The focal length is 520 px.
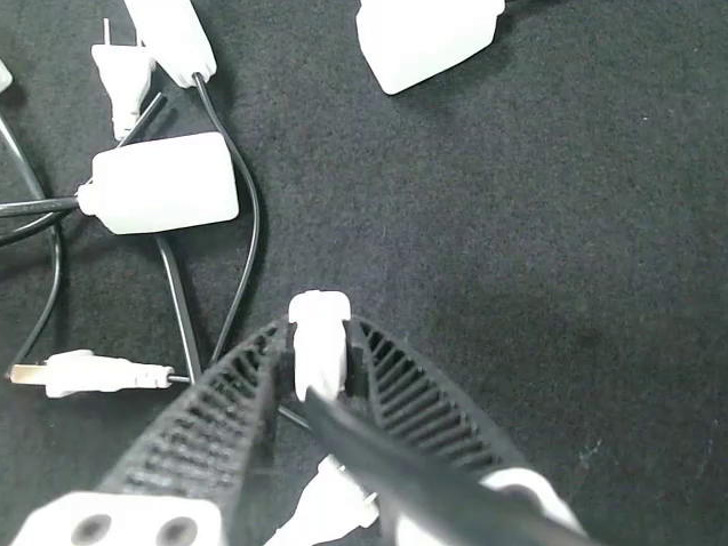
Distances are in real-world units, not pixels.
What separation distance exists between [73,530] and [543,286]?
154mm

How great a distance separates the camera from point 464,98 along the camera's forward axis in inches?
8.05

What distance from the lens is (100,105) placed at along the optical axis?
0.740ft

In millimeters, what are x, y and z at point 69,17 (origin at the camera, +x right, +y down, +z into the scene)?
(-139, -120, 241)

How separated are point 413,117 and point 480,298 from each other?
7.7cm

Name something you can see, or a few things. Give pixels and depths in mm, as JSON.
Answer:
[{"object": "small white plug", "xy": [320, 313], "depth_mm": 135}]

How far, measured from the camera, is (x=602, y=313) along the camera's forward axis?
0.582ft

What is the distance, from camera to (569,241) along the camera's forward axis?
0.185 m

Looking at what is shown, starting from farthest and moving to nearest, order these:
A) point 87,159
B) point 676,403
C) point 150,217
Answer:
1. point 87,159
2. point 150,217
3. point 676,403

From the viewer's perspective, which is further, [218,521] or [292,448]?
[292,448]

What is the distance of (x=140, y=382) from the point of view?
180 mm

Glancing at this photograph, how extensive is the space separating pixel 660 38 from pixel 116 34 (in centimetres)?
23.0

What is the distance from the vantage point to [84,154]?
0.220 metres

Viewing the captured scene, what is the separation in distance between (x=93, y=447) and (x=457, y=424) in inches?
5.92

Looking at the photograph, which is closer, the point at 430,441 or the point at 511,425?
the point at 430,441

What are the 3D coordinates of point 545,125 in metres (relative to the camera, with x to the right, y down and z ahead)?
(0.069, -0.056, 0.197)

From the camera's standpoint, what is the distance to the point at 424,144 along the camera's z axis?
0.202 m

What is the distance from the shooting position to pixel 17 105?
23.1 centimetres
